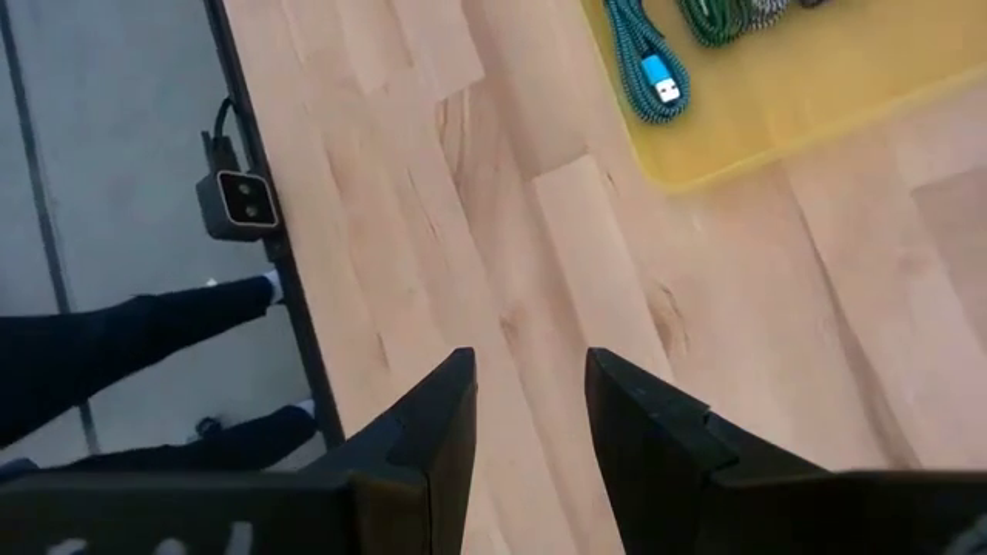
estimated depth of the connector at <656, 70>	287 mm
the connector at <656, 70> in-plane TCP correction	Right 85 mm, up 69 mm
the yellow tray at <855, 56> offset above or below gripper aim (wrist camera)	Up 75 mm
